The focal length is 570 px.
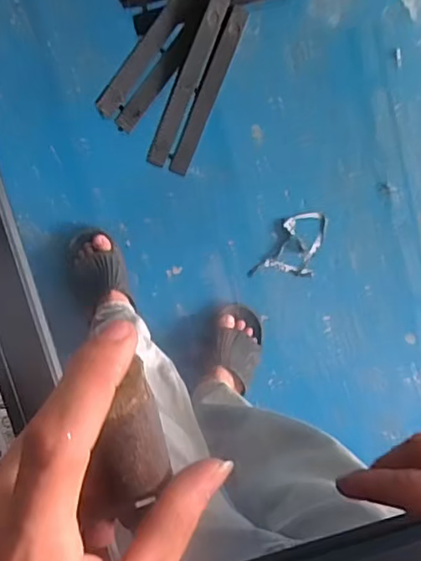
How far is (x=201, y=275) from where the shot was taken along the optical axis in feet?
3.868

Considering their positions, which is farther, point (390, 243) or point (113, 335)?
point (390, 243)

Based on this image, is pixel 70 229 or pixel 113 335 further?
pixel 70 229

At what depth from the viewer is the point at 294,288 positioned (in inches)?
47.17

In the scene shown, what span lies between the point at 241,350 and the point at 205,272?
0.175 metres

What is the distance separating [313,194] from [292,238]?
0.097 m

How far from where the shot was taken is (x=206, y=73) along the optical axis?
271 millimetres

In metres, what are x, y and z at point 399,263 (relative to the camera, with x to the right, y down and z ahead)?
(0.397, -0.035, 1.219)

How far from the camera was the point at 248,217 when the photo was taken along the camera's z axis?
1171 mm

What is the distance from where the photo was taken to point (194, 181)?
115.5cm

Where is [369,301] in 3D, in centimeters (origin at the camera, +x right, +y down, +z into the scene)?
(33.4, 4.4, 121.5)

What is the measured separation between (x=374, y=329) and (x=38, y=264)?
70.1cm

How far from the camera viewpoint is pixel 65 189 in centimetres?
112.7

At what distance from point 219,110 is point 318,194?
10.18 inches

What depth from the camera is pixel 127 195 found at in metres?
1.147

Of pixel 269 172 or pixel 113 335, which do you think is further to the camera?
pixel 269 172

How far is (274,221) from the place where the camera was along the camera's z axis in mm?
1181

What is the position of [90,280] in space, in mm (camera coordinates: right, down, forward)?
(-229, 1, 1096)

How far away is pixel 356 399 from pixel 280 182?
0.486 m

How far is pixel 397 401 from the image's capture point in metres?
1.236

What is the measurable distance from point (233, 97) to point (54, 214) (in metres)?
0.415
